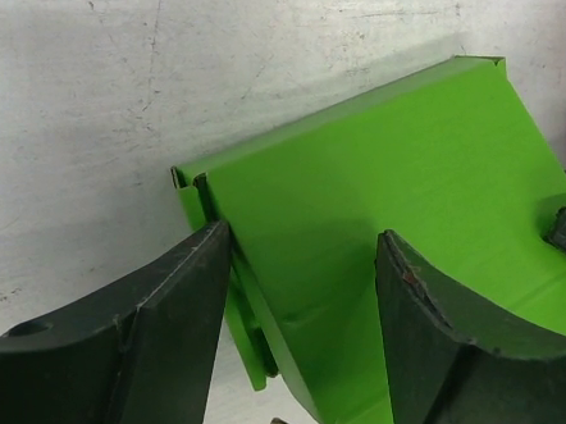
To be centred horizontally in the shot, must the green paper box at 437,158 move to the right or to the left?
Left
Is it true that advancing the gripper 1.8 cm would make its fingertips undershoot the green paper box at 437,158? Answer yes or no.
Yes
